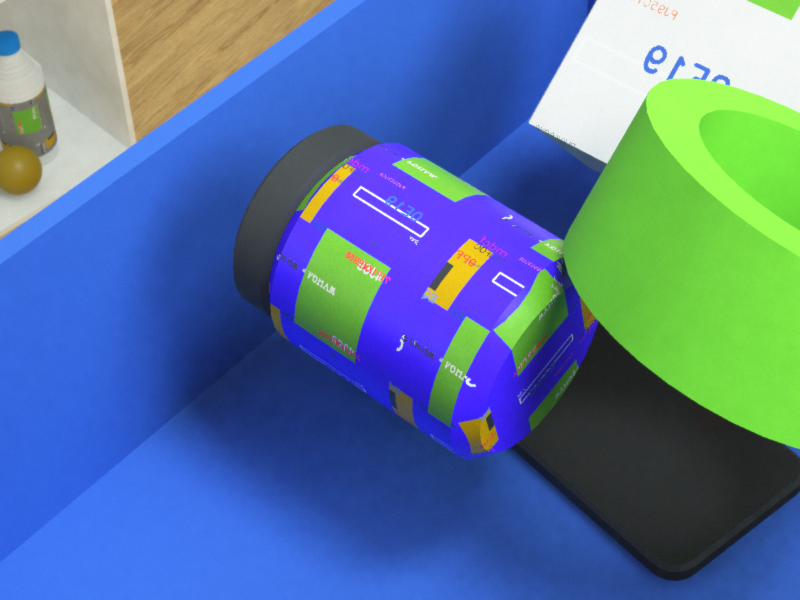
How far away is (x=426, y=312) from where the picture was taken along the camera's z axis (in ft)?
1.56

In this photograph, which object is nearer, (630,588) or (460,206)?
(460,206)

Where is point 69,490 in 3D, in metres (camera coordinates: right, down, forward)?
(-0.112, 0.064, 0.576)

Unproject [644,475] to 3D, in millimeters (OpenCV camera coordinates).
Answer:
(82, 59, 573)

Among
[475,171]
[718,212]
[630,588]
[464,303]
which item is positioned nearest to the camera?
[718,212]

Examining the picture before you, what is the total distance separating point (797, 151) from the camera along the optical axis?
497mm

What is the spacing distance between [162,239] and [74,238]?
1.63 inches

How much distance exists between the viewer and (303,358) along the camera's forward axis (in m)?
0.62

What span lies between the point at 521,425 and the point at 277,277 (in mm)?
85

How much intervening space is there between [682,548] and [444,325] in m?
0.13

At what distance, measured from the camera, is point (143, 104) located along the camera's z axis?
2099 millimetres

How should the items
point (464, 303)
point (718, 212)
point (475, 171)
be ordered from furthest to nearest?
point (475, 171), point (464, 303), point (718, 212)

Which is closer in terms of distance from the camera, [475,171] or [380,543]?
[380,543]

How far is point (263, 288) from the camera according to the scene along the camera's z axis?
0.51 meters

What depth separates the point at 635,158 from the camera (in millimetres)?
447

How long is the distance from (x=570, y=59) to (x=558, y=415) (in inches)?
4.81

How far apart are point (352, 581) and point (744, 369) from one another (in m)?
0.18

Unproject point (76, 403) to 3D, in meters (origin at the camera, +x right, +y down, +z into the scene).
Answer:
(-0.105, 0.034, 0.556)

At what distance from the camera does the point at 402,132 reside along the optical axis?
0.64m

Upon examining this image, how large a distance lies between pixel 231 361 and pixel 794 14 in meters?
0.23

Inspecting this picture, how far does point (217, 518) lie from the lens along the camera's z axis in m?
0.57

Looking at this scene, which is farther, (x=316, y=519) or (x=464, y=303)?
(x=316, y=519)

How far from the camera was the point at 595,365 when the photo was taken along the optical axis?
0.61m
